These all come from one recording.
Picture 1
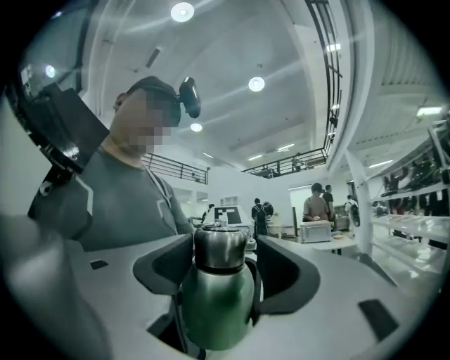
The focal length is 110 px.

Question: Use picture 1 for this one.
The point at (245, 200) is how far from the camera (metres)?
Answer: 4.03 m

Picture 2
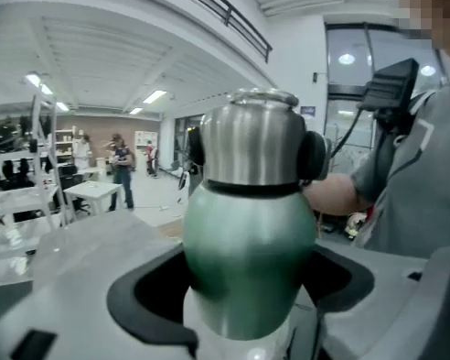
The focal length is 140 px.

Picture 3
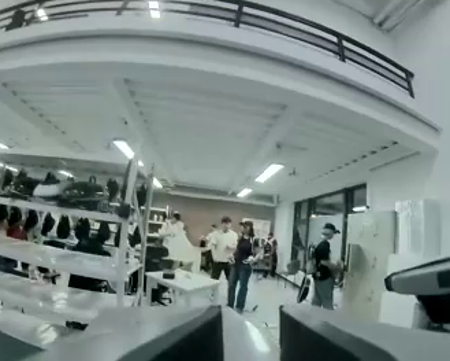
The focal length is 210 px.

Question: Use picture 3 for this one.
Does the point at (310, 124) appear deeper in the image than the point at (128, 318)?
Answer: yes

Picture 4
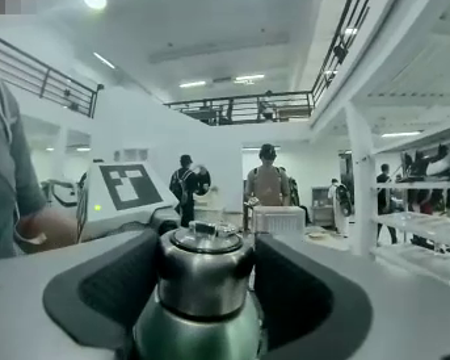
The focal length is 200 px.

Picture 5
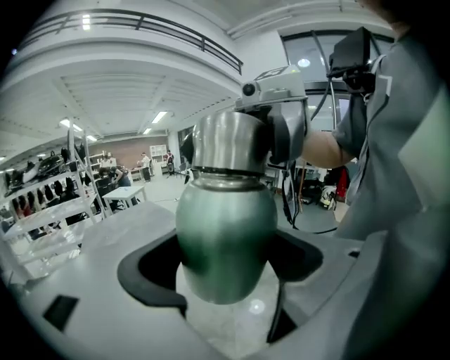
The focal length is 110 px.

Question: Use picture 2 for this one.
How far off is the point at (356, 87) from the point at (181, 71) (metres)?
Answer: 3.32 m

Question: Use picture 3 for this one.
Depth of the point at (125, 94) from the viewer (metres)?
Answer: 2.25 m

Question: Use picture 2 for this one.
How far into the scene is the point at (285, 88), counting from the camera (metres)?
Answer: 2.31 m

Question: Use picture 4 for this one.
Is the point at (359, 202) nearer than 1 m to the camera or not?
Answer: no

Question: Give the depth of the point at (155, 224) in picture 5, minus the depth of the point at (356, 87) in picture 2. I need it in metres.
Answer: -0.96 m

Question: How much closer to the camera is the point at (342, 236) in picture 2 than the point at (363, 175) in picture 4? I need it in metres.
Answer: 0.67 m

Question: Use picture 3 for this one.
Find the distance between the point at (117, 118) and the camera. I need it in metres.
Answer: 3.01 m

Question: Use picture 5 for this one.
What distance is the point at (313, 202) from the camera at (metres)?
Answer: 1.97 m

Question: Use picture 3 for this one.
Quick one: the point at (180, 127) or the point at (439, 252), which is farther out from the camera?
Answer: the point at (180, 127)

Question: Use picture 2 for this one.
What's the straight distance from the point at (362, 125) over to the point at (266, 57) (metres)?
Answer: 2.44 m

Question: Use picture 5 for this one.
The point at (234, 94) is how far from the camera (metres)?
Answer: 2.01 m

